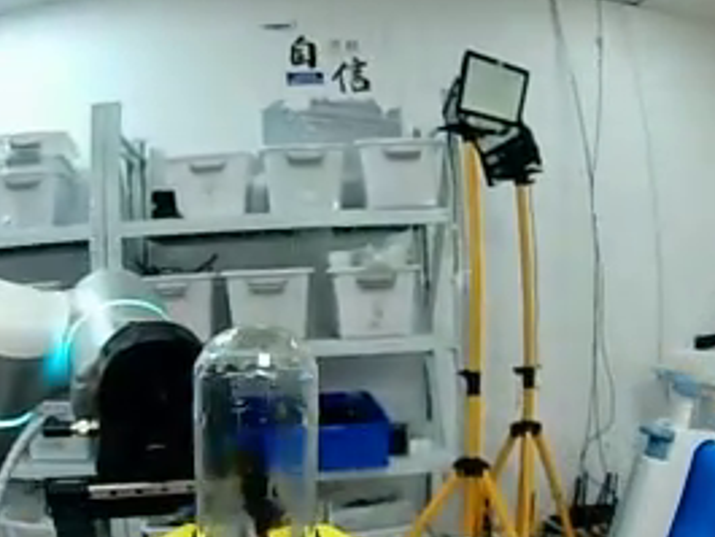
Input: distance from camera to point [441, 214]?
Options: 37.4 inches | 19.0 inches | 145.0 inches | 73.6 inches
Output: 73.6 inches
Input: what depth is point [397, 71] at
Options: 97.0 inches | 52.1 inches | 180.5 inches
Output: 97.0 inches
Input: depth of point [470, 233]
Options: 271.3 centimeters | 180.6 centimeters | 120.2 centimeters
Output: 180.6 centimeters
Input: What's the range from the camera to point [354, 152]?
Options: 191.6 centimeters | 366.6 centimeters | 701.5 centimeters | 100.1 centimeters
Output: 191.6 centimeters
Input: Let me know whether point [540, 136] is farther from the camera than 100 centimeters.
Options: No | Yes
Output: Yes
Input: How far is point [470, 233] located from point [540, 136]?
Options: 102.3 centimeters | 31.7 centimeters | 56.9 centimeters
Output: 102.3 centimeters
